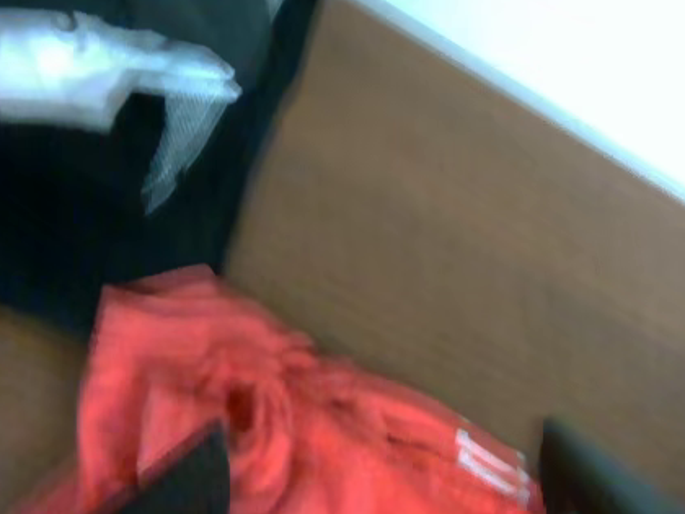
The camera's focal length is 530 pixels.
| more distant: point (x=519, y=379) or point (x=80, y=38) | point (x=519, y=379) |
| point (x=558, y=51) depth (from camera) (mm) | 362 |
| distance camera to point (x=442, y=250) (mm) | 306 |
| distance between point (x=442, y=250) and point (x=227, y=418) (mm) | 160 |
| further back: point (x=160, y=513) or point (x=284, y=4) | point (x=284, y=4) |
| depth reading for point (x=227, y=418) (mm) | 198 |
